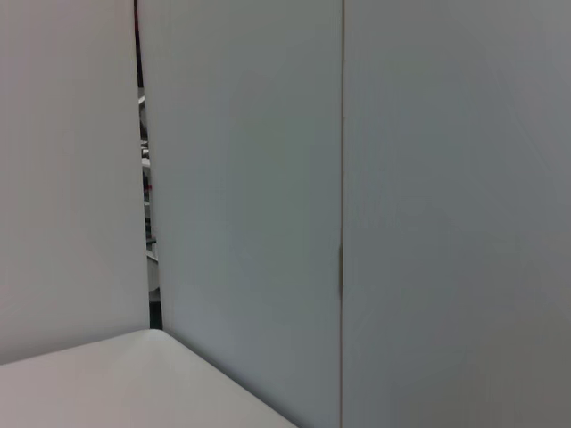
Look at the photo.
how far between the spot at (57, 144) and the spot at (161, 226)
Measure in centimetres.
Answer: 17.2 centimeters
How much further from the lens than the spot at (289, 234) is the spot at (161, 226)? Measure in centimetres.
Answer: 24.0 centimeters
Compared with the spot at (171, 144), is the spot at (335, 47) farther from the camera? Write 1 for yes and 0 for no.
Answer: 0
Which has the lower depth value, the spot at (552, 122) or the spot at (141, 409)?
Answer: the spot at (552, 122)
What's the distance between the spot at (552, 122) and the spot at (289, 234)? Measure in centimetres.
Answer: 27.2 centimeters
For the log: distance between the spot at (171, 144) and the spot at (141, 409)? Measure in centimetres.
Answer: 32.8 centimeters
